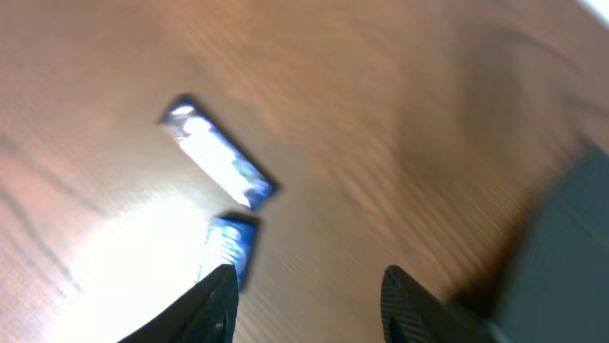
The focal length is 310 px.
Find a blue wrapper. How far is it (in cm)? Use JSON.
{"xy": [214, 152], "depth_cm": 31.7}
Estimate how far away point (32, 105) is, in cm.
31.6
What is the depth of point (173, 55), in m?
0.32
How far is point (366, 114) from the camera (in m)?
0.33
